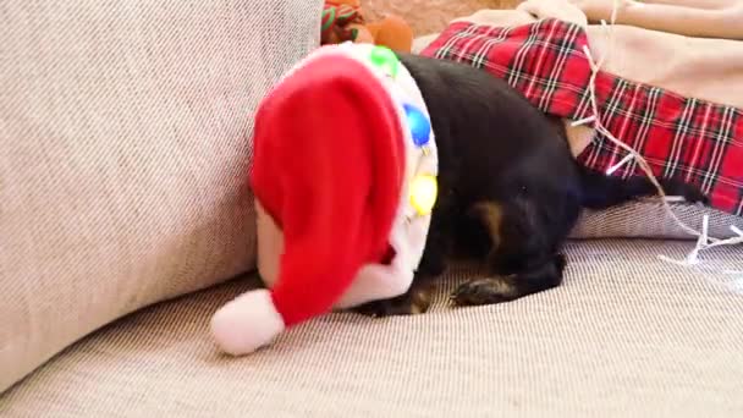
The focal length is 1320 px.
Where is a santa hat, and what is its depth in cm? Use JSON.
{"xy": [334, 192], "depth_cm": 114.2}
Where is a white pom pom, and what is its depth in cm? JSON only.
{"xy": [247, 323], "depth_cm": 115.8}
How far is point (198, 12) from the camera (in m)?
1.240
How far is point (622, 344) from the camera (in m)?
1.190
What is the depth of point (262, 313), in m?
1.160
